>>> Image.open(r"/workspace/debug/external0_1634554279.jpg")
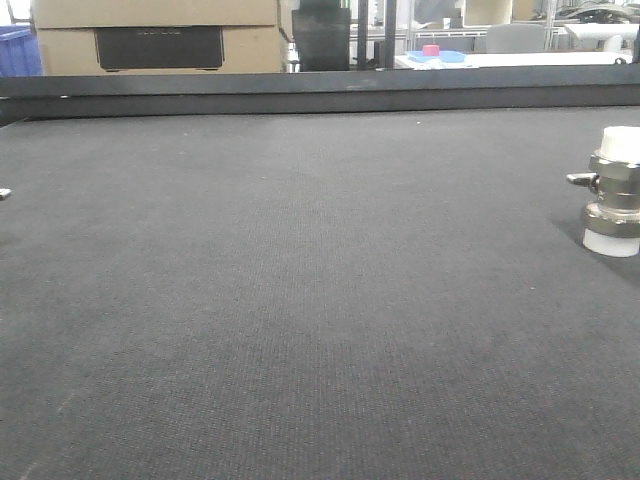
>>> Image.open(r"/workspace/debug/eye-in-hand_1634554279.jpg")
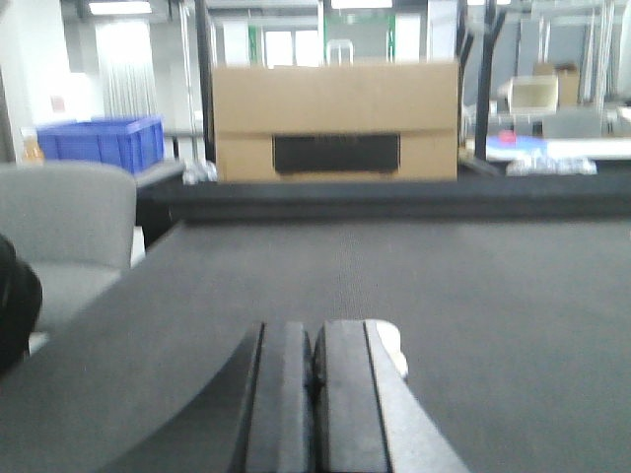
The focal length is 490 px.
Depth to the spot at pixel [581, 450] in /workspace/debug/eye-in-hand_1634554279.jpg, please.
32.2 centimetres

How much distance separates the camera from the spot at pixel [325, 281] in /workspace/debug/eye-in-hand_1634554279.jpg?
62.8 centimetres

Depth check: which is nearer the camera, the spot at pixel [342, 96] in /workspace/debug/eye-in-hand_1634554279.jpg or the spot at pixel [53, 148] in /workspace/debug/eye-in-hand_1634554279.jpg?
the spot at pixel [342, 96] in /workspace/debug/eye-in-hand_1634554279.jpg

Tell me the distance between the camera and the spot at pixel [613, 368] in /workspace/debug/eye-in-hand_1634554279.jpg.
41.6 centimetres

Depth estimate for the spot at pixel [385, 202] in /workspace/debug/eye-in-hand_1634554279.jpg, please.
90.3 centimetres

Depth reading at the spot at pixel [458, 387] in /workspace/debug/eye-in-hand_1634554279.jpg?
39.6 centimetres

